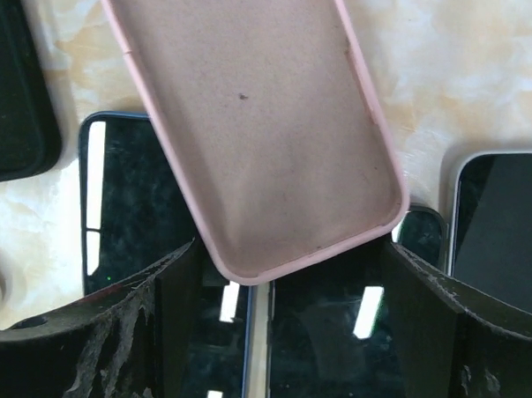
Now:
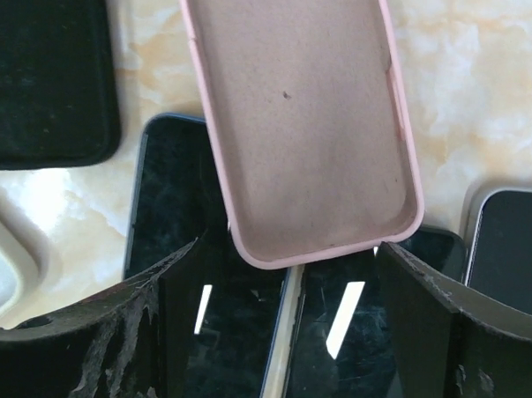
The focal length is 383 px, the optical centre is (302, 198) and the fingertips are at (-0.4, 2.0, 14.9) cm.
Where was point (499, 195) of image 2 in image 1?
[478, 161]
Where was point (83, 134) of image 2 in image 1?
[21, 143]
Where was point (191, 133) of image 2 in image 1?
[127, 130]
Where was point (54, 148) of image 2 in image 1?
out of view
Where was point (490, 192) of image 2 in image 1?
[468, 158]
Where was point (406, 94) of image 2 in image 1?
[369, 71]
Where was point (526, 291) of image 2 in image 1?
[520, 264]
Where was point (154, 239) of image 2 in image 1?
[109, 246]
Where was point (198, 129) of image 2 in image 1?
[134, 125]
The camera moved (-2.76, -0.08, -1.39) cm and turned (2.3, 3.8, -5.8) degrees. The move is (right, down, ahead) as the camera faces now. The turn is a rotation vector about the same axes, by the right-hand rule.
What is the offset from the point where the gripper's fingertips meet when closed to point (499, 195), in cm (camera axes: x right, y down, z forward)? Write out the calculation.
Same point in image 1: (478, 161)
Lens distortion: small
Without the rotation = (478, 161) rotated by (-2.3, -3.8, 5.8) degrees = (450, 193)
Shift in x = 450 - 499 = -49 px
Pixels from centre = 450 - 302 = 148 px
Depth = (focal length * move right - pixels from centre * move ahead) / shift = (383 * (-2.76) - 148 * (-1.39)) / (-49) = (-1057.08 - (-205.72)) / (-49) = -851.36 / (-49) = 17.4 cm
Right of the camera ≈ 9.1 cm
Down from the camera ≈ -0.1 cm
Offset = (right, down, depth) - fingertips = (9.1, -0.1, 17.4) - (-0.4, 2.0, 14.9) = (9.5, -2.1, 2.5) cm
Would closing now pinch that exact spot? no
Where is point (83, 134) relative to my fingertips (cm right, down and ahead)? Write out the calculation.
Same point in image 1: (21, 143)
Lens distortion: small
Without the rotation = (21, 143) rotated by (-2.3, -3.8, 5.8) degrees = (-11, 125)
Shift in x = -11 - 83 = -94 px
Pixels from centre = -11 - 302 = -313 px
Depth = (focal length * move right - pixels from centre * move ahead) / shift = (383 * (-2.76) - (-313) * (-1.39)) / (-94) = (-1057.08 - 435.07) / (-94) = -1492.15 / (-94) = 15.9 cm
Right of the camera = (x - centre x) * depth / focal length = (83 - 302) * 15.9 / 383 = -9.1 cm
Down from the camera = (y - centre y) * depth / focal length = (134 - 198) * 15.9 / 383 = -2.7 cm
Offset = (right, down, depth) - fingertips = (-9.1, -2.7, 15.9) - (-0.4, 2.0, 14.9) = (-8.7, -4.7, 1.0) cm
Would closing now pinch that exact spot? no
